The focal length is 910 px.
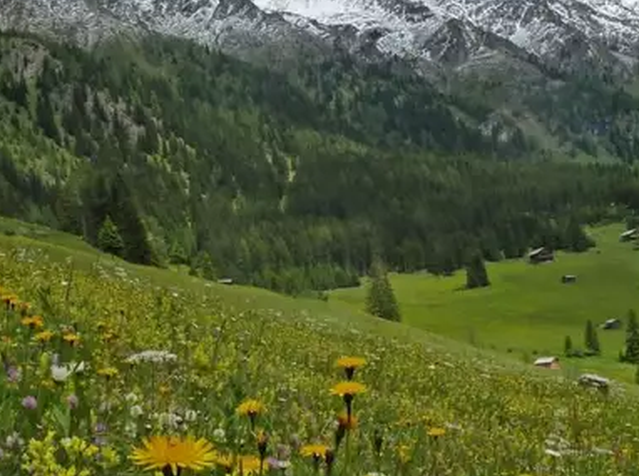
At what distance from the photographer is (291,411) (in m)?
7.45

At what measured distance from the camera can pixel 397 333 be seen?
140ft

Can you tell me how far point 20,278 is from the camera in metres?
11.8

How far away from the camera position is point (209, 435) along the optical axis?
4975 millimetres

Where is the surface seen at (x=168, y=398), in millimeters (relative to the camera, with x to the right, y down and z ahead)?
(-1008, 1071, 5989)

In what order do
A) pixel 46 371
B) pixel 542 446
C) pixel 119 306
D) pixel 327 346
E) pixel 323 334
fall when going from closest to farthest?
pixel 46 371, pixel 542 446, pixel 119 306, pixel 327 346, pixel 323 334

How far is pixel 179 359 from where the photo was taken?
286 inches

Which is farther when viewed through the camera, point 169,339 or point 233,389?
point 169,339

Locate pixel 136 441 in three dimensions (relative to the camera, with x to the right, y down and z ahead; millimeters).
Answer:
(-986, 1100, 4820)

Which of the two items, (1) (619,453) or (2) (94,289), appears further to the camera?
(2) (94,289)

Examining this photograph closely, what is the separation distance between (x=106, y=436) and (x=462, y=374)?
55.3 feet

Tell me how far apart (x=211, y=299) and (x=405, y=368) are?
8301mm

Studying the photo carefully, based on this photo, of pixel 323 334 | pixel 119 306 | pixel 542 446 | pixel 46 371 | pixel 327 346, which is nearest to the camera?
pixel 46 371

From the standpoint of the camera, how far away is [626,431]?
1395cm

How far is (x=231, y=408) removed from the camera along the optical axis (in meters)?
5.85

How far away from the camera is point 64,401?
5.04m

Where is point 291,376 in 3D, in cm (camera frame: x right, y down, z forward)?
(-31, 156, 1016)

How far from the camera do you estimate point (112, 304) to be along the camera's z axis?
441 inches

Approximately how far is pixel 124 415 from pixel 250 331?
1060 centimetres

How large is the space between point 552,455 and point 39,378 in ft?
14.0

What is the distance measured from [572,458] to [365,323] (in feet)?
119

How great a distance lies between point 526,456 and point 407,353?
16415mm

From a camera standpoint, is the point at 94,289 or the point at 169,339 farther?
the point at 94,289
